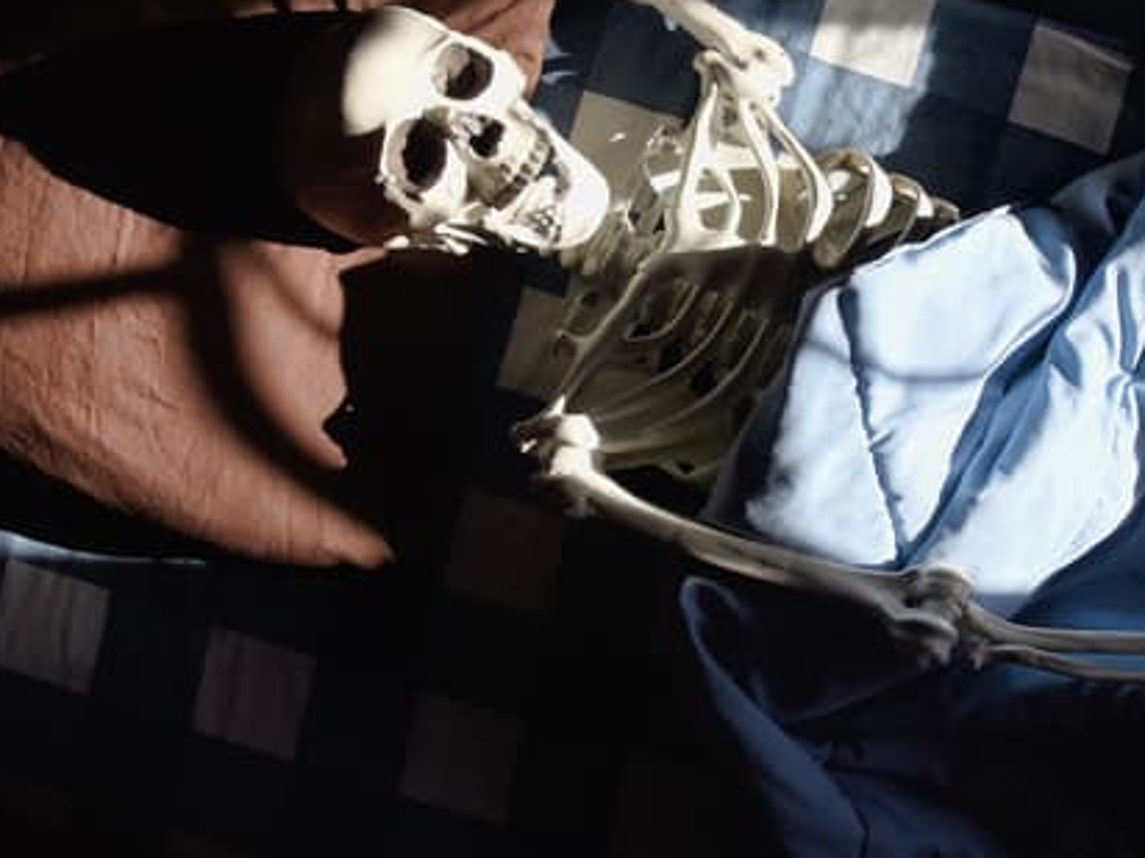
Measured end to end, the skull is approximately 0.2 m.
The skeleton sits 1.5 m from the camera.
